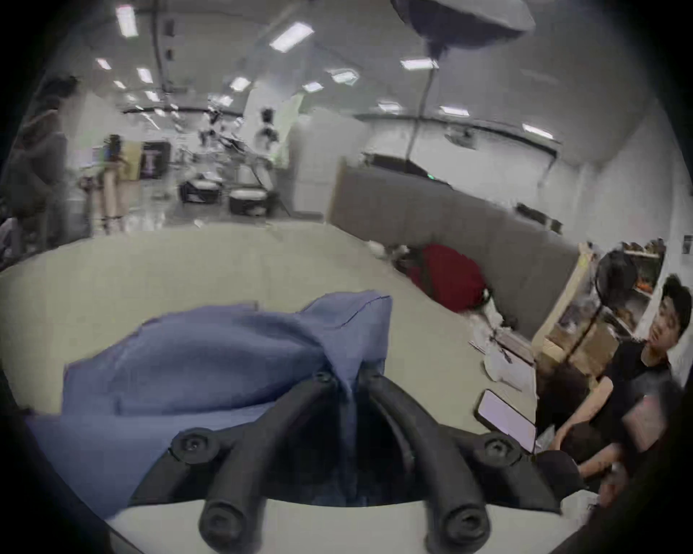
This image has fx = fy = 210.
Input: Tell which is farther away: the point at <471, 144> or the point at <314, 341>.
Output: The point at <471, 144>
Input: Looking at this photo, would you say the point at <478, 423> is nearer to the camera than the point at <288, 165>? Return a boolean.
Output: True
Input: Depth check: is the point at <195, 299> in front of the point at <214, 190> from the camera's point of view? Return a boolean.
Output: True
